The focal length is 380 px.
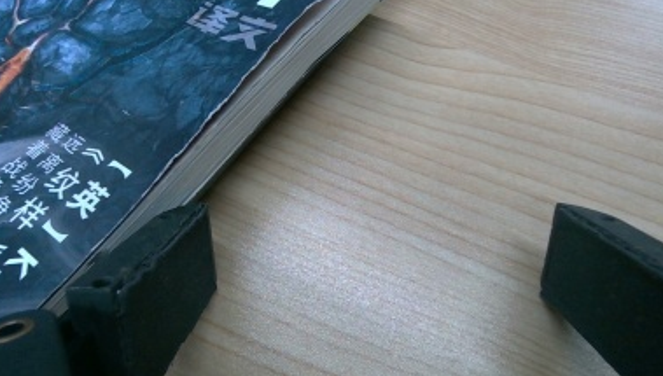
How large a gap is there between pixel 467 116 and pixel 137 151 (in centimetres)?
9.8

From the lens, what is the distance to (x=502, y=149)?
0.386 feet

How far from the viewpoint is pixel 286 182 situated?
0.12 metres

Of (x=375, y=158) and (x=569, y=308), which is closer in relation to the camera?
(x=569, y=308)

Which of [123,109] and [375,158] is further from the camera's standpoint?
[375,158]

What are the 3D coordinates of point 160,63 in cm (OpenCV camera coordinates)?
(-4.5, -3.3, 10.1)

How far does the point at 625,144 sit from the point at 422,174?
0.217 feet

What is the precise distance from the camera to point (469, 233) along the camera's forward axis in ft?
0.34

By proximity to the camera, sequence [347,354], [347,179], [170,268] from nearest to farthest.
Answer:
[170,268] < [347,354] < [347,179]

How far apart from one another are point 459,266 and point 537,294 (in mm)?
21

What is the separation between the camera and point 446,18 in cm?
14.8

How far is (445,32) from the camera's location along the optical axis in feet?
0.47

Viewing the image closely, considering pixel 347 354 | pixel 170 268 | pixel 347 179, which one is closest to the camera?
pixel 170 268

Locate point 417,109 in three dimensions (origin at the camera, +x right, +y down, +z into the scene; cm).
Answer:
(2.9, -2.6, 12.7)

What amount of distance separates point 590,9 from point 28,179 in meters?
0.19

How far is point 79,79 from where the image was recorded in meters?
0.10

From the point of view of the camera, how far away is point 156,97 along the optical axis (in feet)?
0.31

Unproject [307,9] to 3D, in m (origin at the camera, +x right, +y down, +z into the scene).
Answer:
(-0.007, -0.048, 0.104)

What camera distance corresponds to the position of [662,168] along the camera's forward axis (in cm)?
11.2

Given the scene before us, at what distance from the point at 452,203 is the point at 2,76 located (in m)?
0.13

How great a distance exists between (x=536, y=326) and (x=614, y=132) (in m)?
0.07

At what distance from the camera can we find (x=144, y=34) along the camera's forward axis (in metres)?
0.11

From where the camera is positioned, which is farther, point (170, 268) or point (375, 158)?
point (375, 158)
